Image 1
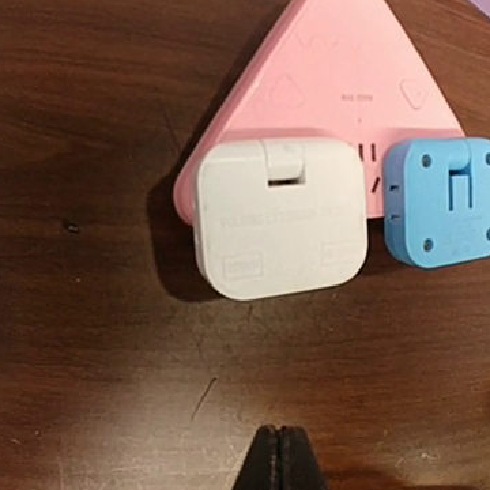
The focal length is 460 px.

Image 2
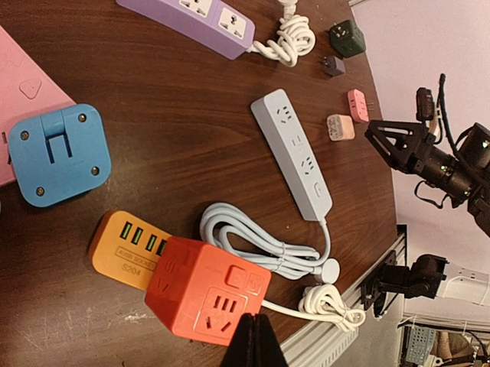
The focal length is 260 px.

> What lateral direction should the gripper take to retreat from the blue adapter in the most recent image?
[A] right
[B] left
[A] right
